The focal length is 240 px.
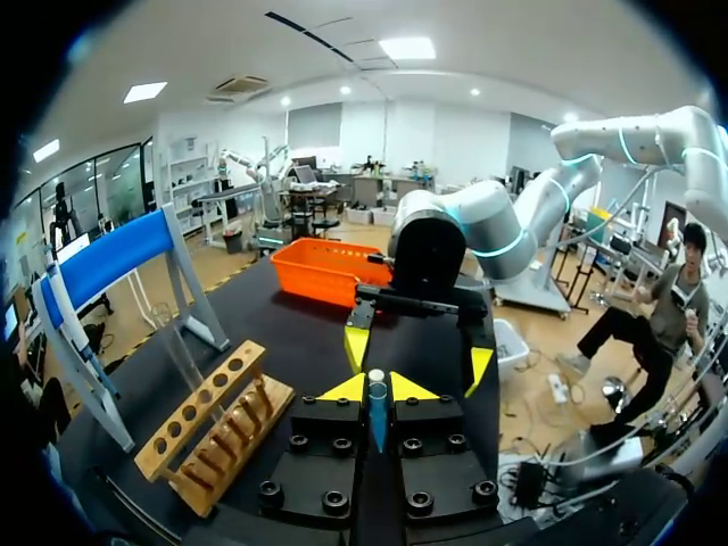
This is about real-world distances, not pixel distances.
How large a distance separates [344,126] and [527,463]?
19.869ft

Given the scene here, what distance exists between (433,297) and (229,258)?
299.3 centimetres

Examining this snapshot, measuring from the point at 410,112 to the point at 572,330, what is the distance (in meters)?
4.765

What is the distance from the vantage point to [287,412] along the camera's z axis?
290 millimetres

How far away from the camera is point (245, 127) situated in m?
3.986

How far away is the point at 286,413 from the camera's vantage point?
28.8cm

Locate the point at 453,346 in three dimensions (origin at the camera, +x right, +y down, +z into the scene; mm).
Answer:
(144, 115, 424)

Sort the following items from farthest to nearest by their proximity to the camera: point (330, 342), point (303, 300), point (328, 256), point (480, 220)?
1. point (328, 256)
2. point (303, 300)
3. point (330, 342)
4. point (480, 220)

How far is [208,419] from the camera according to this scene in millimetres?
250

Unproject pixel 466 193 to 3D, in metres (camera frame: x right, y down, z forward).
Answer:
(0.142, -0.142, 0.341)

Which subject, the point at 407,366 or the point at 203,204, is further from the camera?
the point at 203,204

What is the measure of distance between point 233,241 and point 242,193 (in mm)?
729

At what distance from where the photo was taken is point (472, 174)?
4.332 meters

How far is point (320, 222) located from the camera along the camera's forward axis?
102.33 inches

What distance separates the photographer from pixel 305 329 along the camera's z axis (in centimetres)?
44.8

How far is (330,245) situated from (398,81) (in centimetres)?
408.8

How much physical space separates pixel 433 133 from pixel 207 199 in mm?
4254

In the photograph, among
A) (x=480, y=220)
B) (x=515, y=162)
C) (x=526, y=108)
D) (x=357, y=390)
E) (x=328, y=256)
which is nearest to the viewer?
(x=357, y=390)

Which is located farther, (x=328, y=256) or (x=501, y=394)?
(x=501, y=394)

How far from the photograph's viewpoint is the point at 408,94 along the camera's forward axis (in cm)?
371.7

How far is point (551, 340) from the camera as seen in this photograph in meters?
1.477

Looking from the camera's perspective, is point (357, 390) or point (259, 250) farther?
point (259, 250)

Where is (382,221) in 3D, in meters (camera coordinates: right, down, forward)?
(0.106, -0.995, 3.698)
